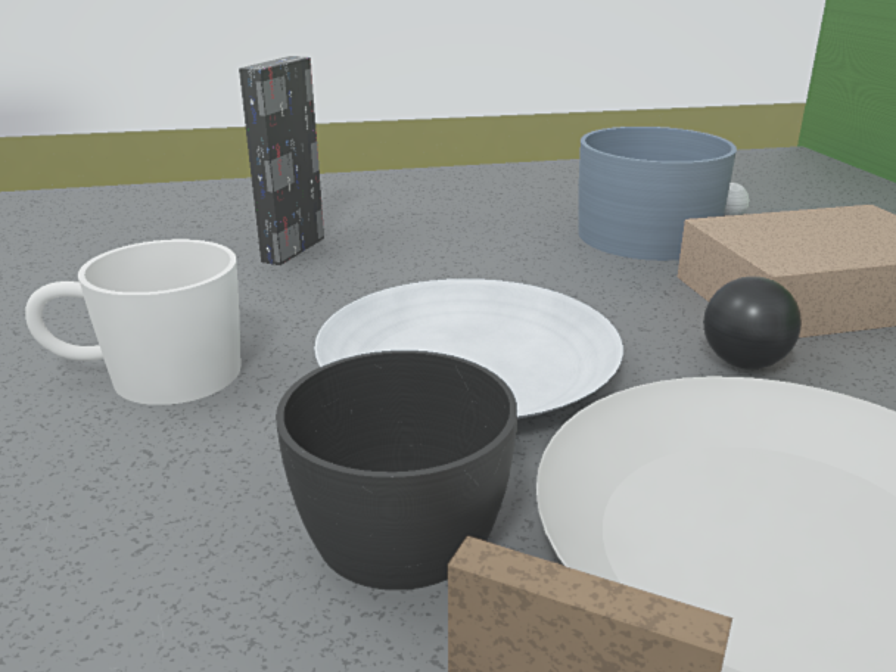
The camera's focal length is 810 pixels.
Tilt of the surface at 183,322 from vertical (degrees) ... 4°
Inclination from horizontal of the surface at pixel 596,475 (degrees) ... 33°
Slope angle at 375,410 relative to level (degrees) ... 82°
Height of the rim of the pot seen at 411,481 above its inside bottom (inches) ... 2.8 inches
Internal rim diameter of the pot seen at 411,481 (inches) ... 4.3 inches
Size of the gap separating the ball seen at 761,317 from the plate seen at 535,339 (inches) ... 2.5 inches
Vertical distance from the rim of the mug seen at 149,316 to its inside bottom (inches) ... 3.1 inches
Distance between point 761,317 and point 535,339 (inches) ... 6.5 inches
